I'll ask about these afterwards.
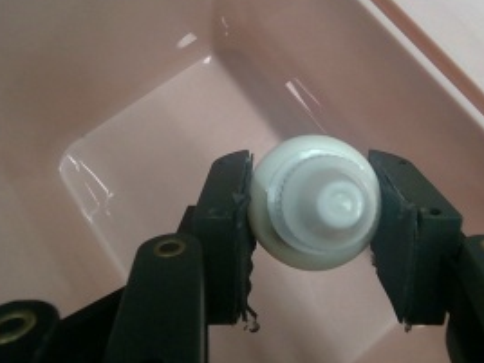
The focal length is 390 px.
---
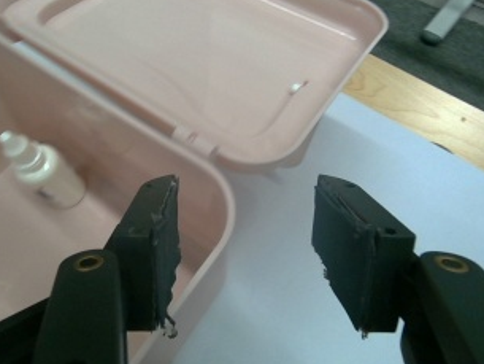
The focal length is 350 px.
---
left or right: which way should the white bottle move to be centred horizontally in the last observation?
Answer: right
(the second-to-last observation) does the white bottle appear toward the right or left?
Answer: right
